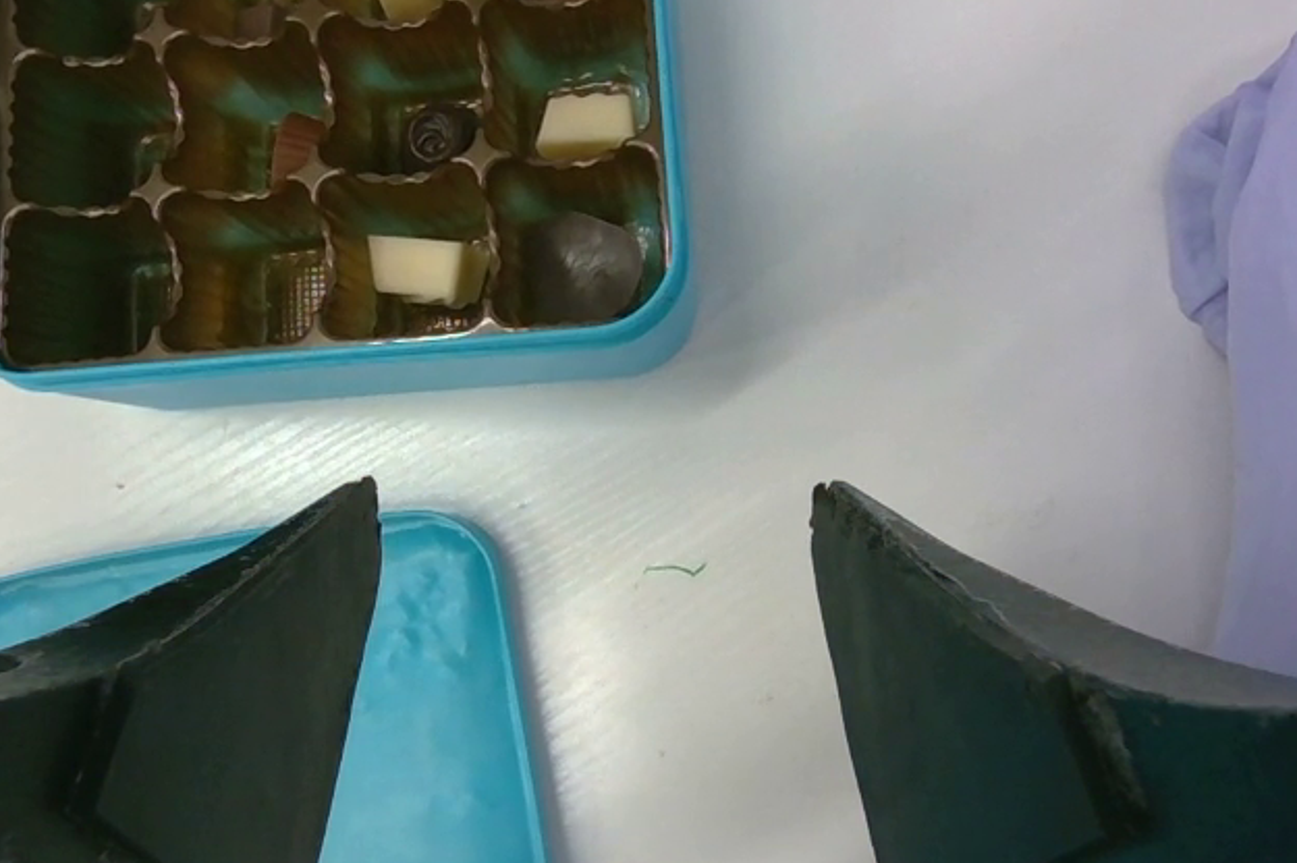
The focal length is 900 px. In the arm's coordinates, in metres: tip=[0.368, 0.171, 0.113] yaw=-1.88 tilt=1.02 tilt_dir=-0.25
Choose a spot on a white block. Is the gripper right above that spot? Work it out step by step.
White block: at (590, 121)
Spot straight below the gripper: (635, 504)
Offset right in the image ~ -0.009 m
Offset up in the image ~ 0.101 m
Image right, in the arm's axes = (cos(yaw), sin(yaw)) = (cos(-1.88), sin(-1.88)) = (-0.304, -0.953)
Image up, in the arm's axes = (-sin(yaw), cos(yaw)) = (0.953, -0.304)
Move = offset right * image right + offset up * image up = -0.009 * (-0.304, -0.953) + 0.101 * (0.953, -0.304) = (0.099, -0.022) m
New position = tip + move = (0.368, 0.171) + (0.099, -0.022) = (0.467, 0.149) m
Length of the move = sqrt(0.099**2 + (-0.022)**2) = 0.101 m
Lined up (within 0.02 m)? 0.101 >= 0.02, so no
